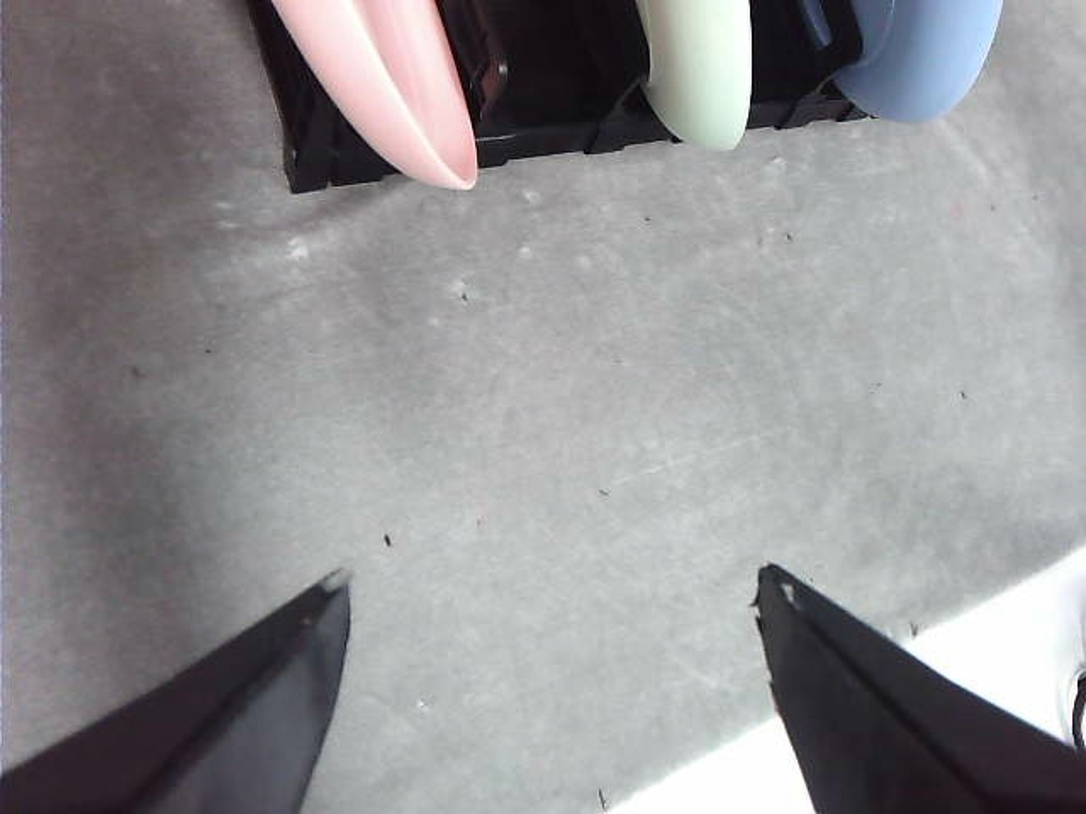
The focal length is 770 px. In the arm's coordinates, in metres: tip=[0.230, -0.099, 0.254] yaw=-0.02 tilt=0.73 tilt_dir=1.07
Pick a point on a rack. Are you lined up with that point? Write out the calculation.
Rack: at (543, 87)
Going straight down, the gripper lands at: (353, 614)
Error right in the picture ≈ 0.077 m
Error up in the picture ≈ 0.266 m
Picture right, in the arm's axes = (cos(yaw), sin(yaw)) = (cos(-0.02), sin(-0.02)) = (1.000, -0.020)
Picture up, in the arm's axes = (-sin(yaw), cos(yaw)) = (0.020, 1.000)
Move = error right × picture right + error up × picture up = 0.077 × (1.000, -0.020) + 0.266 × (0.020, 1.000) = (0.082, 0.264) m
Target = tip + move = (0.230, -0.099) + (0.082, 0.264) = (0.312, 0.165) m
Distance to move = √(0.082² + 0.264²) = 0.276 m
Lined up (within 0.02 m)? 0.276 ≥ 0.02, so no
